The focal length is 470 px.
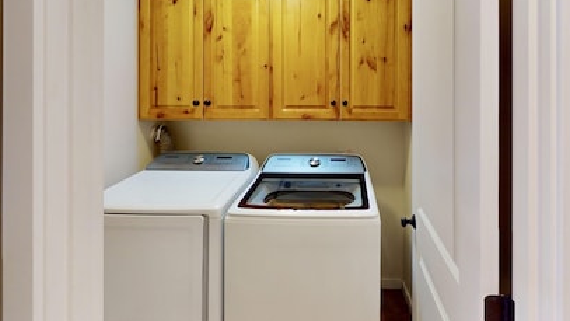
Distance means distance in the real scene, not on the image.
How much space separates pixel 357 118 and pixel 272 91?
1.89ft

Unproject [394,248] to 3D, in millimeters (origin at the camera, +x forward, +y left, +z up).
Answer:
(3382, -809, -652)

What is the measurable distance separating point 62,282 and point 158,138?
2665mm

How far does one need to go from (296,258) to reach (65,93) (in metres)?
1.52

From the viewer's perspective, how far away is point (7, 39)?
769 mm

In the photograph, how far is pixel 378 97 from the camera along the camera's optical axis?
9.72 feet

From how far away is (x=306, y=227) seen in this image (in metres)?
2.15

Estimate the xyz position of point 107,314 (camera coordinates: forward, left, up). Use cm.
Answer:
(230, 83, -73)

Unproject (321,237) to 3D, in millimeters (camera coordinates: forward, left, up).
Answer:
(2152, -172, -356)

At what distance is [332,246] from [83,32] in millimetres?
1539

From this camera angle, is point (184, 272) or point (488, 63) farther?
point (184, 272)

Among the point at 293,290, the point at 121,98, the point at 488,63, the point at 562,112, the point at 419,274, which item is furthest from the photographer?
the point at 121,98

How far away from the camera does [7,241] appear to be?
0.77 metres

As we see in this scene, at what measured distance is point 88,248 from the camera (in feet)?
2.86

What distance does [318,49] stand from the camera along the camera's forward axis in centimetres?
302

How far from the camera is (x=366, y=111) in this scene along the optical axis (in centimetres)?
298

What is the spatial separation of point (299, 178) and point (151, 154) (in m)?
1.17

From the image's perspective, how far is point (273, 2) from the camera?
3.05 metres

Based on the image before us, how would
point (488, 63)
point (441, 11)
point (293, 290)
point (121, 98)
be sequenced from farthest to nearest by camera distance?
point (121, 98)
point (293, 290)
point (441, 11)
point (488, 63)

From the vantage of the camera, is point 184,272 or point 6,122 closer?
point 6,122

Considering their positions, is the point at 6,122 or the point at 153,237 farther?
the point at 153,237

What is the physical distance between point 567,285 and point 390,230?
9.03 ft

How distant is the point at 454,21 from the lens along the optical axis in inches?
45.7
